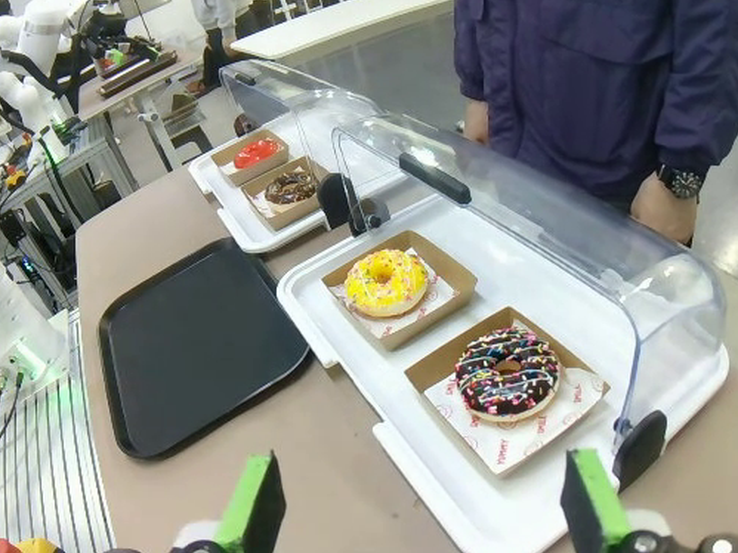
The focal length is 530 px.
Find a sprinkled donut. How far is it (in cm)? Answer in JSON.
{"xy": [508, 371], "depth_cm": 45.7}
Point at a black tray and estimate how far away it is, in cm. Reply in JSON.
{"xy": [198, 339], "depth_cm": 64.8}
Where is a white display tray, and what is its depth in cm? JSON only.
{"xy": [505, 519], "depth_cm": 39.2}
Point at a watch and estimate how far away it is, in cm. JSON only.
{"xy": [685, 182], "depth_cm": 60.0}
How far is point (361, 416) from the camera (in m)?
0.51
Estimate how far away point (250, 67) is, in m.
0.96
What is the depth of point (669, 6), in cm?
50.7
